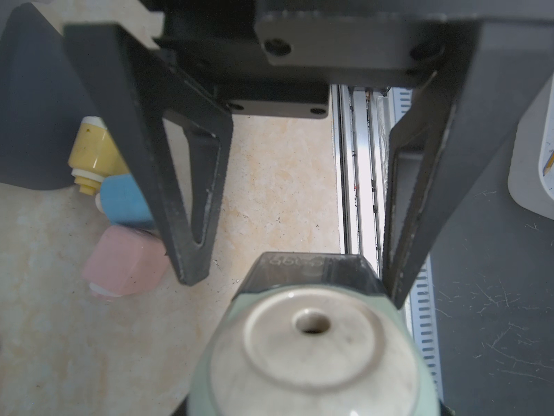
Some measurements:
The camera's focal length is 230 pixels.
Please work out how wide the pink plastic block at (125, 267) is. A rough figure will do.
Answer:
8 centimeters or so.
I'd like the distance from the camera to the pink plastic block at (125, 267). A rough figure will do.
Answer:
It's about 26 centimeters away.
